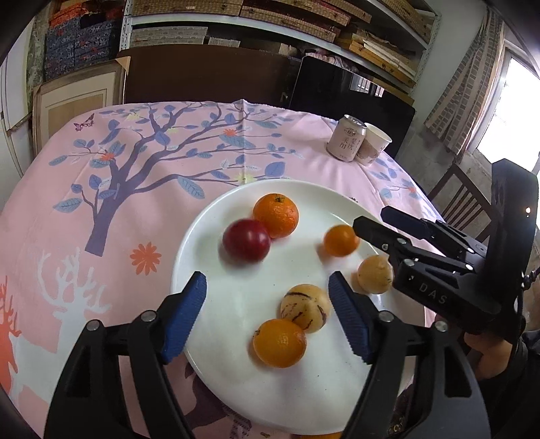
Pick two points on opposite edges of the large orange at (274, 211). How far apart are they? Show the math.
Actual size ≈ 4.5 cm
Endpoints: (261, 197), (292, 231)
Size in pixels = √((292 − 261)² + (231 − 197)²) = 46 px
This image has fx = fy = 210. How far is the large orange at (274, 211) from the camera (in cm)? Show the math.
Depth = focal length × actual size / size in pixels = 210 × 4.5 / 46 = 20.5 cm
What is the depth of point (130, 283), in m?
0.148
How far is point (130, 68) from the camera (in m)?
0.624
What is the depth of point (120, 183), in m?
0.215
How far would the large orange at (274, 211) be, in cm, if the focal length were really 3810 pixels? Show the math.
Depth = focal length × actual size / size in pixels = 3810 × 4.5 / 46 = 372.7 cm
